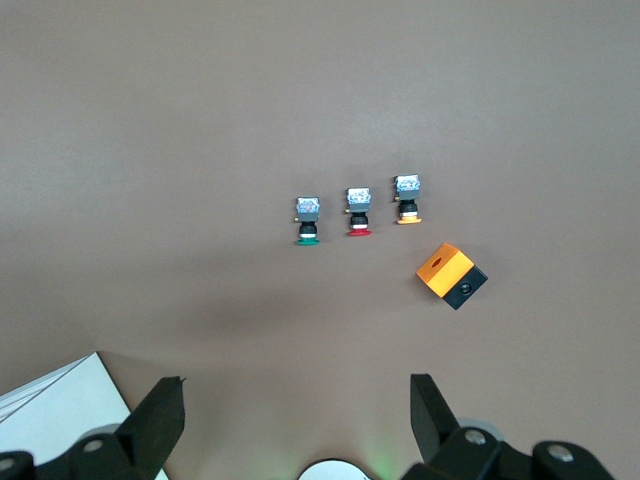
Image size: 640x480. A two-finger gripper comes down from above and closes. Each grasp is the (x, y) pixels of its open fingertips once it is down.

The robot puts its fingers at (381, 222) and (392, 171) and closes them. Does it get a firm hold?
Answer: No

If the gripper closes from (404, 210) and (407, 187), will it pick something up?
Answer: No

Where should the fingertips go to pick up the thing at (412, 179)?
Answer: [[389, 199], [421, 198]]

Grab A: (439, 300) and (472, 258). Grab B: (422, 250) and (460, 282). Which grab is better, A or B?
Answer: A

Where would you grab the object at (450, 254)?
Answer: [[439, 301], [471, 256]]

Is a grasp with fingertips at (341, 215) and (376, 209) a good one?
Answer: Yes

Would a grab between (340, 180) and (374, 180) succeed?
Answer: No

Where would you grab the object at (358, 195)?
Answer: [[343, 212], [374, 210]]

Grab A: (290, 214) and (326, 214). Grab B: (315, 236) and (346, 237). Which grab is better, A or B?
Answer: A

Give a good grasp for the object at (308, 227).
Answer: [[293, 220], [324, 220]]

